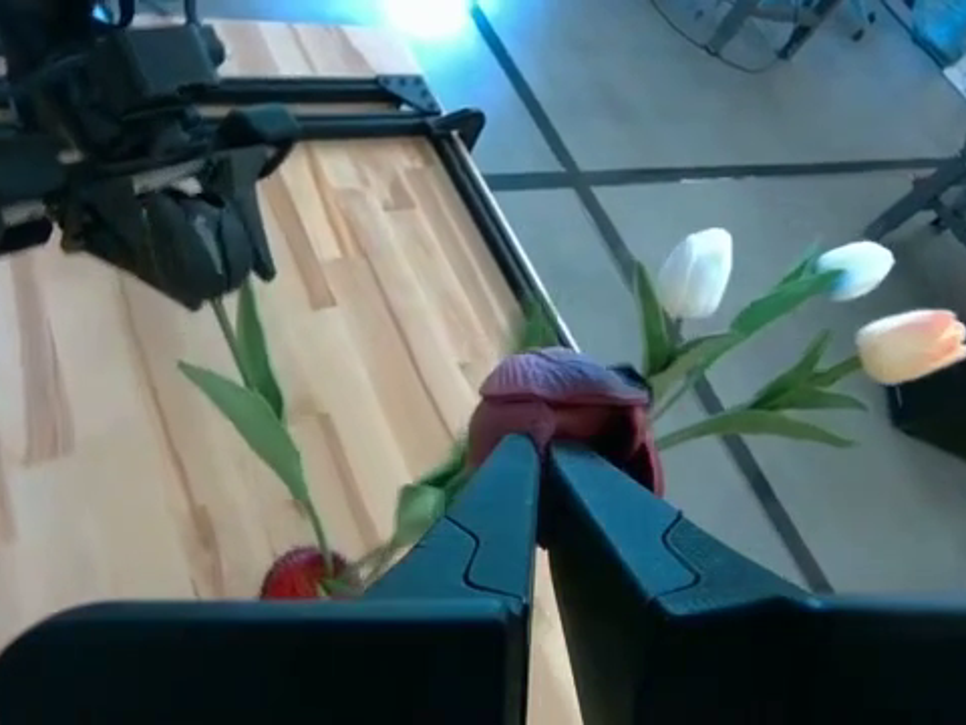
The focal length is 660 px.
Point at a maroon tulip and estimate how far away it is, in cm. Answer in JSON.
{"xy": [558, 399], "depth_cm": 10.9}
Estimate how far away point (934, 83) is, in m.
4.100
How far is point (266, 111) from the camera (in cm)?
40.9
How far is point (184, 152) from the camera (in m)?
0.372
